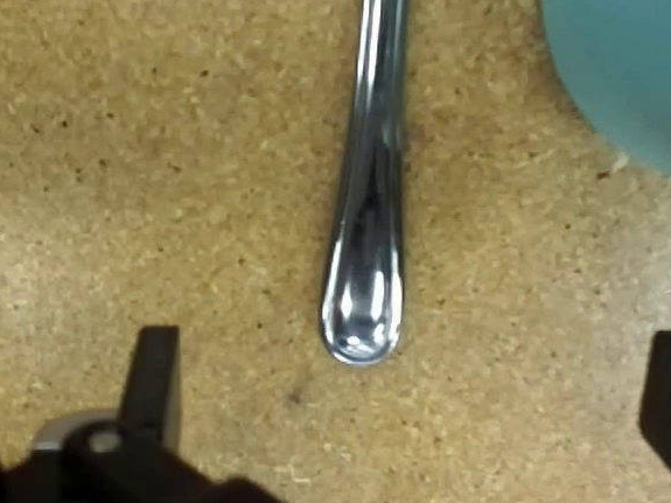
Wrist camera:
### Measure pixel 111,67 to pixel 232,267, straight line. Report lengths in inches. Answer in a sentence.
It comes to 2.4 inches.

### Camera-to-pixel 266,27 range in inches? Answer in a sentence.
I'd estimate 8.2 inches.

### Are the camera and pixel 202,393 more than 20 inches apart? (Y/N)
N

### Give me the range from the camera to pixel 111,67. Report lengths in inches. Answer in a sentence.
The camera is 8.3 inches from pixel 111,67.

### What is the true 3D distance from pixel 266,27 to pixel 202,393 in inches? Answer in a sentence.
My estimate is 3.9 inches.

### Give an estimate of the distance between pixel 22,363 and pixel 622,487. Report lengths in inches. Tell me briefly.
Somewhere around 6.6 inches.

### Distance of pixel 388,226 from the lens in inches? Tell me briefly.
8.4 inches from the camera.

